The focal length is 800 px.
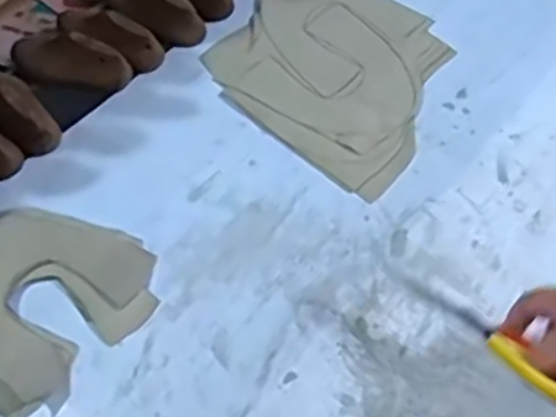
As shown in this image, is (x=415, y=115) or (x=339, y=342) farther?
(x=415, y=115)

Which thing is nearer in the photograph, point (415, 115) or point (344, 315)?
point (344, 315)

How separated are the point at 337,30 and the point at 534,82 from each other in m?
0.217

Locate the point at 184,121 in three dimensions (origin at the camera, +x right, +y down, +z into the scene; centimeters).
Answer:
(-9.7, -9.1, 83.7)

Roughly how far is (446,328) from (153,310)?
255mm

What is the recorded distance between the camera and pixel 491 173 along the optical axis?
757mm

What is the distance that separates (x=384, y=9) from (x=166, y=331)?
0.430 meters

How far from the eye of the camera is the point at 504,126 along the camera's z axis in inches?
31.07

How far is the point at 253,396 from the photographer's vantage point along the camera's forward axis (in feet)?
2.198

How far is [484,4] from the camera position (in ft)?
2.869

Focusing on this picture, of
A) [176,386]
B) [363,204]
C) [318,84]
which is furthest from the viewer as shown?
[318,84]

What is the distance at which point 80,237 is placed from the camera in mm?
763

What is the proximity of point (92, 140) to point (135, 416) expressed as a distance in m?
0.297

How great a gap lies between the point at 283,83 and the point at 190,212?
0.174 metres

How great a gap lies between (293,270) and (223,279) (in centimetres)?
6.3

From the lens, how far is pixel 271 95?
2.732 feet

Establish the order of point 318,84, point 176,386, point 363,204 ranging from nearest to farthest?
point 176,386, point 363,204, point 318,84

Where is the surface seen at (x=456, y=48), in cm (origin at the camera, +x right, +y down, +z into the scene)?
(19.2, -17.1, 84.3)

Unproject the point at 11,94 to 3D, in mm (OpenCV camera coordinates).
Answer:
(-266, -115, 813)

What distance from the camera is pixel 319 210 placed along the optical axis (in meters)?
0.761

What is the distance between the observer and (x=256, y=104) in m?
0.831

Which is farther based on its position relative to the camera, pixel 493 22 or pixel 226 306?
pixel 493 22

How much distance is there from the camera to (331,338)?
689mm
